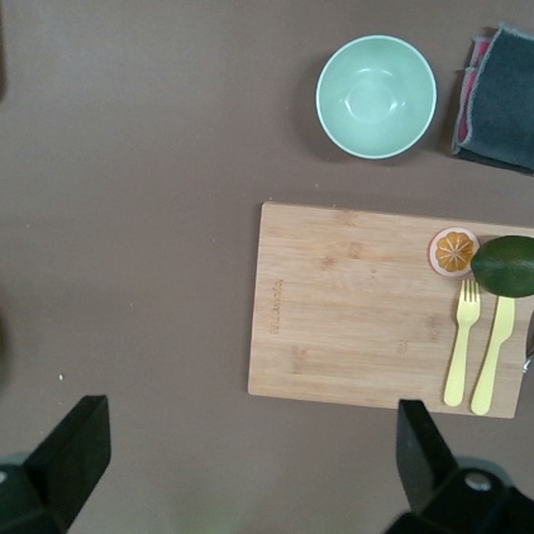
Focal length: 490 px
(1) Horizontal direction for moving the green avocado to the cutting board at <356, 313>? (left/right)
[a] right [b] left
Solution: [b] left
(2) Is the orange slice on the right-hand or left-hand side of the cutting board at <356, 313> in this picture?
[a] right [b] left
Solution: [a] right
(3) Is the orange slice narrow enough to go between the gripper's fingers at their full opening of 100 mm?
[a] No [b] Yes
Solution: [b] Yes
